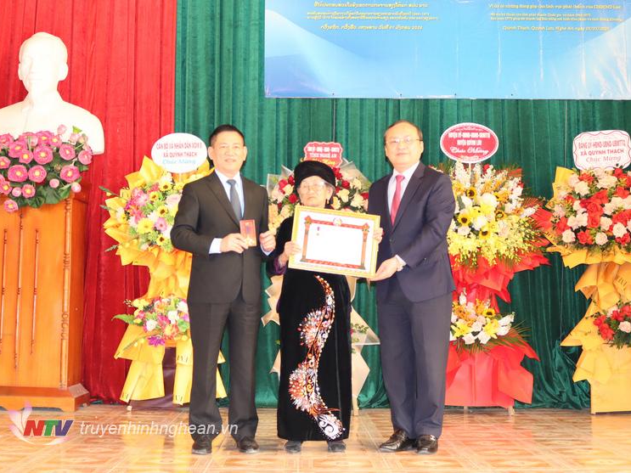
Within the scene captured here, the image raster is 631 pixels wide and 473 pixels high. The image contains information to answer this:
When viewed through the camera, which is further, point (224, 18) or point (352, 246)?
point (224, 18)

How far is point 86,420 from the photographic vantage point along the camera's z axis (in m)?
4.12

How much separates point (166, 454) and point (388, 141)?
6.14 feet

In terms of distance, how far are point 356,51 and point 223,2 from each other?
3.55 ft

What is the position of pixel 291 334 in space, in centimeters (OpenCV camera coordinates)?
(-11, 47, 326)

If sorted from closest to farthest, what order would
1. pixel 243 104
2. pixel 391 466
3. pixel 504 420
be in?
1. pixel 391 466
2. pixel 504 420
3. pixel 243 104

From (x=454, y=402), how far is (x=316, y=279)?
1.83 m

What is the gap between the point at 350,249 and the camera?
3.18 m

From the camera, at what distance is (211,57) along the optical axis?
5186 millimetres

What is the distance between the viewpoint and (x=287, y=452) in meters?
3.25

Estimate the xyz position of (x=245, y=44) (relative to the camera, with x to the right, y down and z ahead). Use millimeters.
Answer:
(-536, -1460, 5186)

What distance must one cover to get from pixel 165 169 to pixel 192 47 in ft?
3.78

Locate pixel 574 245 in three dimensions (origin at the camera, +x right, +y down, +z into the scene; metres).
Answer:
(1.71, 0.06, 4.50)

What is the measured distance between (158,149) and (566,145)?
3043 millimetres

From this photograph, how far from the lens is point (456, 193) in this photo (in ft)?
14.5

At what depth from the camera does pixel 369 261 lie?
3.18 meters

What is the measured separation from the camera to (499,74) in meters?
5.11

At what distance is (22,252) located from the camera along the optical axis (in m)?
4.47

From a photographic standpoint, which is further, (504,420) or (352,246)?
(504,420)

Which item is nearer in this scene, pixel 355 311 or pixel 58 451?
pixel 58 451

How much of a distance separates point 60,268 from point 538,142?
11.7 ft

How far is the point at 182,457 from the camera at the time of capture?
3.17m

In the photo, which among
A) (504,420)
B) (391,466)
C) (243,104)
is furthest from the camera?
(243,104)
